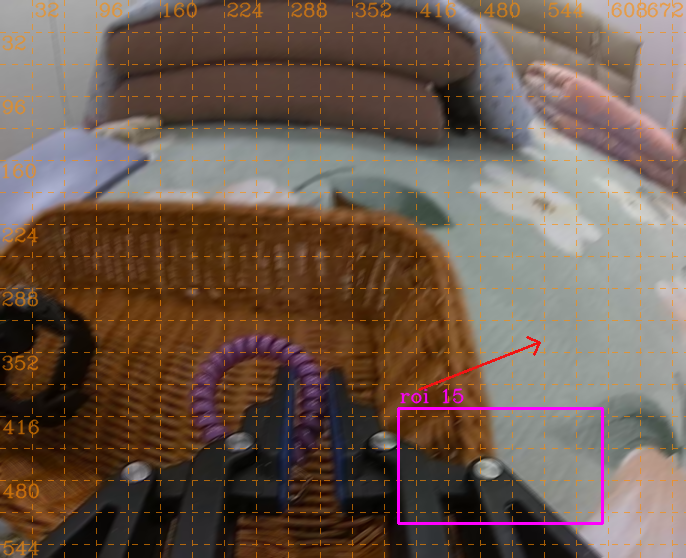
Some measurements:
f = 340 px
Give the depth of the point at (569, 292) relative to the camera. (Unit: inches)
around 10.2 inches

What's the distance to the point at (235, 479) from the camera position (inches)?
around 2.6 inches

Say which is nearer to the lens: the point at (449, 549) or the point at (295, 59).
the point at (449, 549)

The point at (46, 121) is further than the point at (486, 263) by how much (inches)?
around 18.9 inches

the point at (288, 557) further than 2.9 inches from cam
yes

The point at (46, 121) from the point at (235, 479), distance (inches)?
around 54.7 inches

